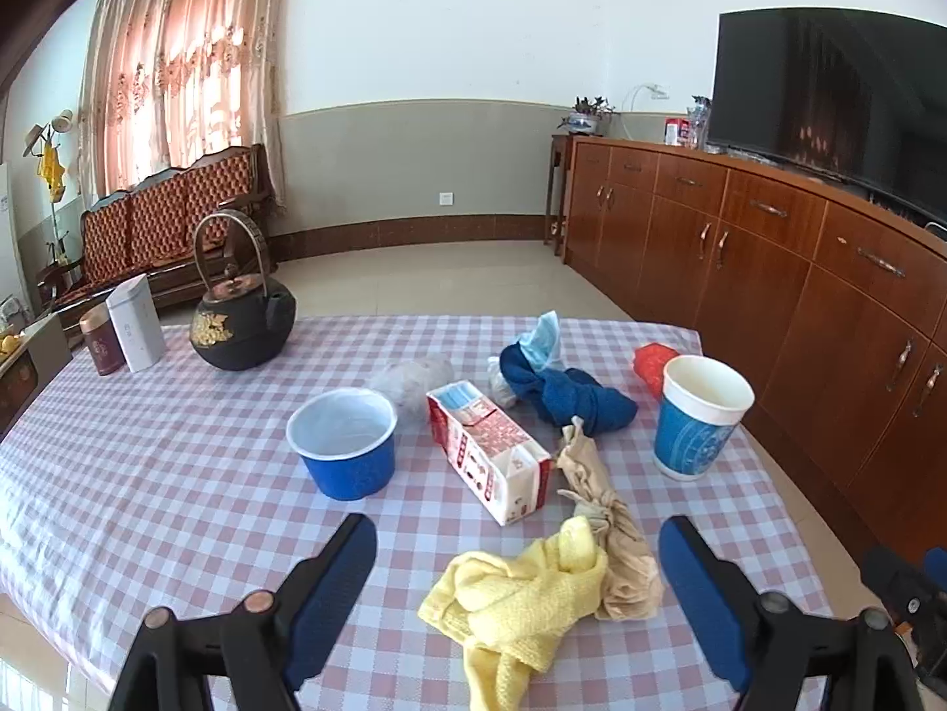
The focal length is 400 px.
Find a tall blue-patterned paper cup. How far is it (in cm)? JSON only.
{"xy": [702, 417], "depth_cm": 26.3}
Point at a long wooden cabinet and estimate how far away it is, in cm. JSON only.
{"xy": [819, 293], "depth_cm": 75.4}
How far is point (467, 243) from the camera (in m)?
2.51
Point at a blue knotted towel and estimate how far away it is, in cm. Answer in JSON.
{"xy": [567, 391], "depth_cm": 31.6}
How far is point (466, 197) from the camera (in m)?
2.34
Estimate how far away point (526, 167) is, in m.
2.29
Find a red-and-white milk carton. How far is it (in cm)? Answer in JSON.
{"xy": [488, 452], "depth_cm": 26.0}
